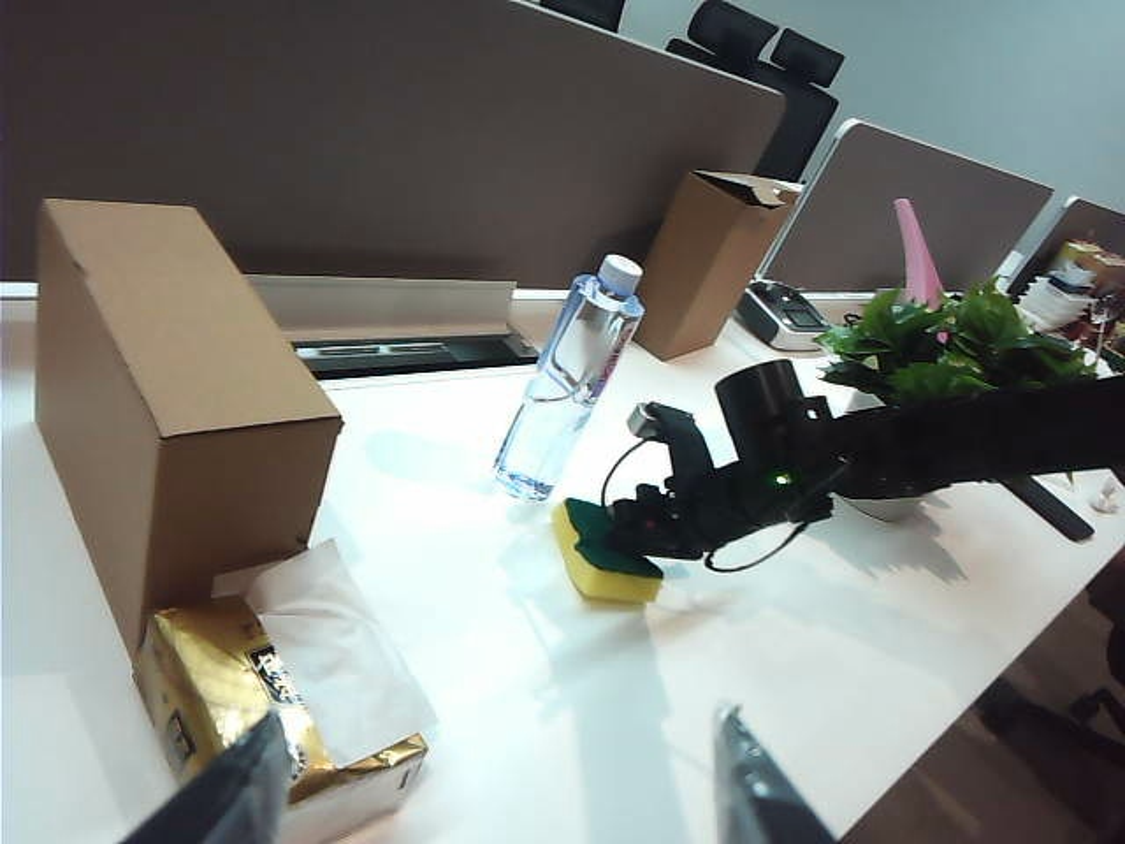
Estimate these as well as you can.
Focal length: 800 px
In a camera coordinate system whose z axis points into the scene, would the tissue pack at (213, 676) sit at a lower z than the sponge?
[A] no
[B] yes

B

If I flick the tissue pack sideways toward whichever left-or-right border of the image is farthest, does it go left or right?
[A] right
[B] left

A

If I tell someone standing where the camera is to look right of the sponge to find the tissue pack, is that correct advice?
[A] no
[B] yes

A

First claim: the tissue pack is not nearer the camera than the sponge. Second claim: the sponge is not nearer the camera than the tissue pack. Which is mistaken, the second claim or the first claim?
[A] the second claim
[B] the first claim

B

